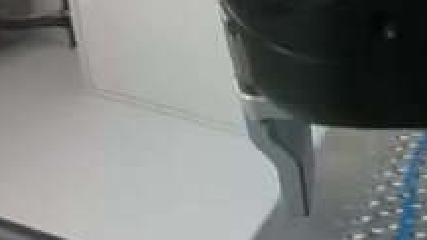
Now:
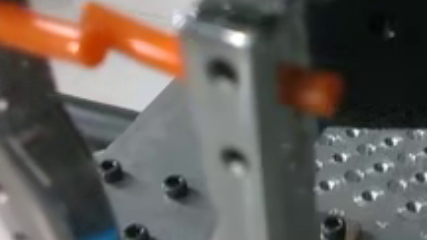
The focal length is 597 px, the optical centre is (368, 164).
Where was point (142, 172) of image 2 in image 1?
out of view
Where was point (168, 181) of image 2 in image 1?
out of view
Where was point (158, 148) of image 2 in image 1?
out of view
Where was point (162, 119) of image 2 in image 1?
out of view
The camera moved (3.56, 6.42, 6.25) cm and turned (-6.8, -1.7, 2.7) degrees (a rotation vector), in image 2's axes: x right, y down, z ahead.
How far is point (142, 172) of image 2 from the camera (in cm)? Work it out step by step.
In image 1: out of view, so can't triangulate
Depth ≈ 26.8 cm
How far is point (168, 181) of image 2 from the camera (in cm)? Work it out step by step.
In image 1: out of view, so can't triangulate
Depth ≈ 25.9 cm
